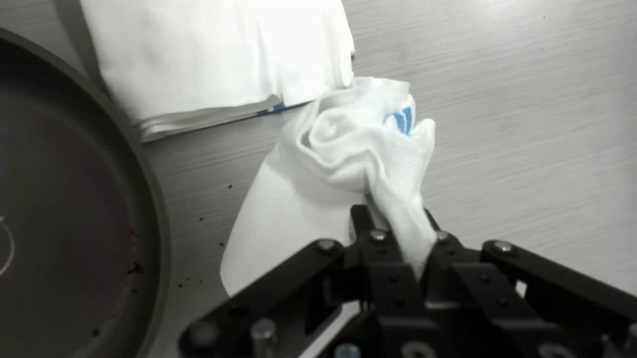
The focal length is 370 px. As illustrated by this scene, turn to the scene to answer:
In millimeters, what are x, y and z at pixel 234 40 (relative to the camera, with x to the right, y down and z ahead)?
(-64, -106, 276)

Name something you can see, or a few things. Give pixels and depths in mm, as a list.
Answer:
- towel [343,149]: 158 mm

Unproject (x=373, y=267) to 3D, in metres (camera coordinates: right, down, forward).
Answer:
(0.015, 0.025, 0.105)

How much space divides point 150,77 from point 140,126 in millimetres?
36

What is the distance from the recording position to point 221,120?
0.965 feet

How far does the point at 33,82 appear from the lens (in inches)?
10.54

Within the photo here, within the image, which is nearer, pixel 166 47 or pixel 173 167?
pixel 166 47

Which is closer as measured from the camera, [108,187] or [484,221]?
[108,187]

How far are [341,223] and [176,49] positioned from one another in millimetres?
195

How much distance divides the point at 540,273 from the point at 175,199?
264 millimetres

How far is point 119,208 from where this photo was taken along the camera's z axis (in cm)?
29.0

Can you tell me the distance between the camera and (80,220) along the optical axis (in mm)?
286

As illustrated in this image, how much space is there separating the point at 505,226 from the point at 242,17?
0.948ft

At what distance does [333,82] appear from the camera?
0.299 meters

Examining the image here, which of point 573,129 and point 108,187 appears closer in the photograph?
point 108,187

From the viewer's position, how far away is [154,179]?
0.234 meters

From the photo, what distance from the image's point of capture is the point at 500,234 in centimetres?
33.6

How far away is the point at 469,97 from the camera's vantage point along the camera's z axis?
32.3cm
